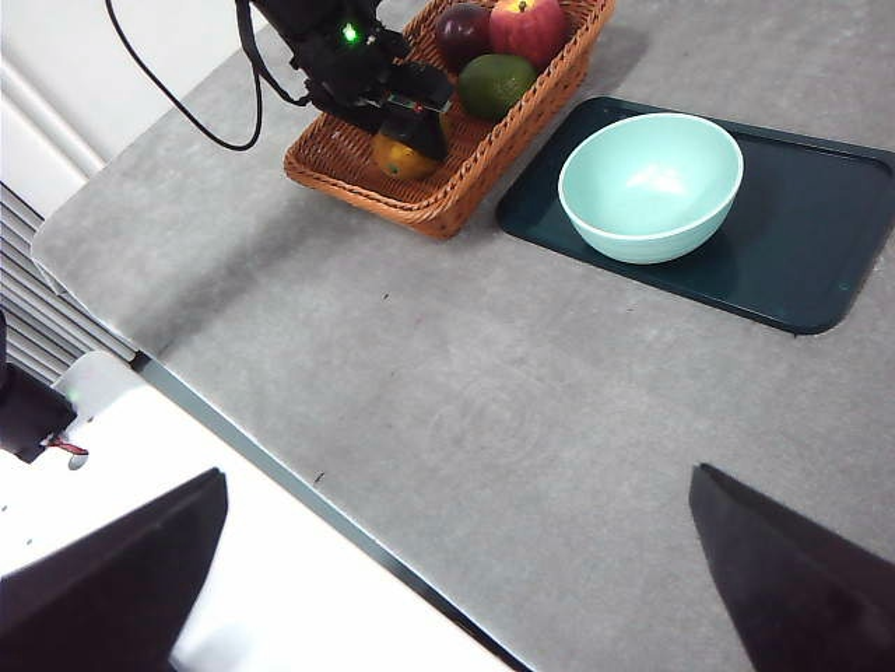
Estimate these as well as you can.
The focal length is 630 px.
Of the plate and the orange fruit at [399, 156], the shallower in depth is the plate.
The width of the bowl is 12.2 centimeters.
As for the desk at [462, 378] and the dark purple fruit at [462, 28], the farther away is the dark purple fruit.
